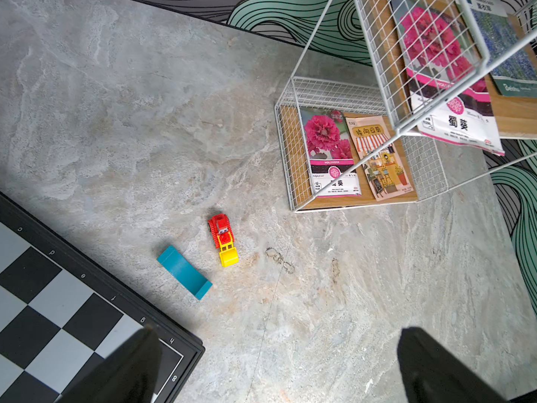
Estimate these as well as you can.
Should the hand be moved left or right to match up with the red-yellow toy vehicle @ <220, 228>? left
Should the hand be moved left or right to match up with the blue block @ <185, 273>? left
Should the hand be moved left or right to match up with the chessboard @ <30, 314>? left
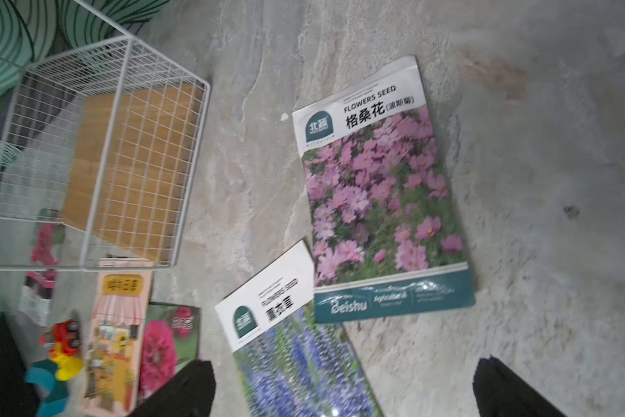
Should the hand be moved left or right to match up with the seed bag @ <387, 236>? right
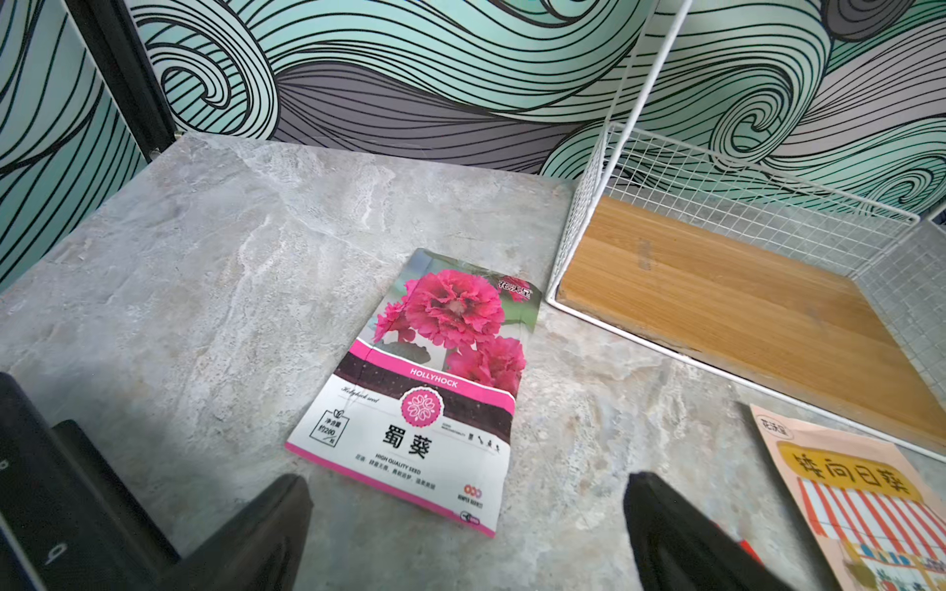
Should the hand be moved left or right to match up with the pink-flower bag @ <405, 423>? left
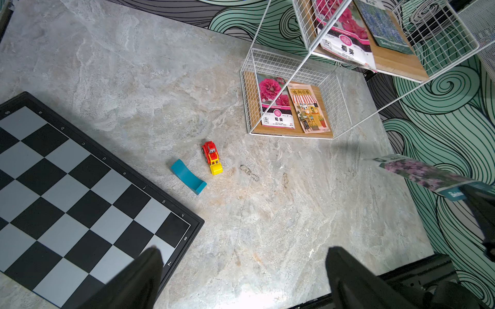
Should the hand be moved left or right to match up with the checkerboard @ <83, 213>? left
